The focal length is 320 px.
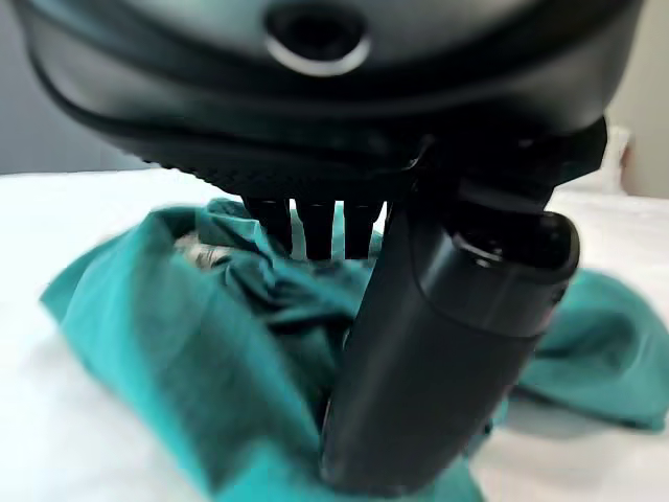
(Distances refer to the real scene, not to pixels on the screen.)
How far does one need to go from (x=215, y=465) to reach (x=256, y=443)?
0.018m

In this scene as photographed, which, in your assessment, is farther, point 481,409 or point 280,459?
point 280,459

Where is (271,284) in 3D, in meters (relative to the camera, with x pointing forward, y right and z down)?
(0.142, -0.035, 0.010)

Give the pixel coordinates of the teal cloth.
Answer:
(178, 334)

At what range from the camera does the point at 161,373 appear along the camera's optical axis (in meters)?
0.131

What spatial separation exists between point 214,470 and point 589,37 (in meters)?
0.167

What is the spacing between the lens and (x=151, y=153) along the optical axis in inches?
2.49

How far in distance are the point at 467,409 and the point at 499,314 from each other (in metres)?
0.030

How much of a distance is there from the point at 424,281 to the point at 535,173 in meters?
0.032

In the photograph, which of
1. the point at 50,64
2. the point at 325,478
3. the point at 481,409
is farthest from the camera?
the point at 325,478

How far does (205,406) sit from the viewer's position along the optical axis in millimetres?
129

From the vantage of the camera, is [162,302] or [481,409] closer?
[481,409]

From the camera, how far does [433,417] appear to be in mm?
80

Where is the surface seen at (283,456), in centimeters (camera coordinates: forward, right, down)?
(12.8, -2.6, 7.8)

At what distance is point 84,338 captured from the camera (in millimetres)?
166

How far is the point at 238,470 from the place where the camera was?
0.128 meters

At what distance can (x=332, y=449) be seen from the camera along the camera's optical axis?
10.3 cm

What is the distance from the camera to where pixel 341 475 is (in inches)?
4.12
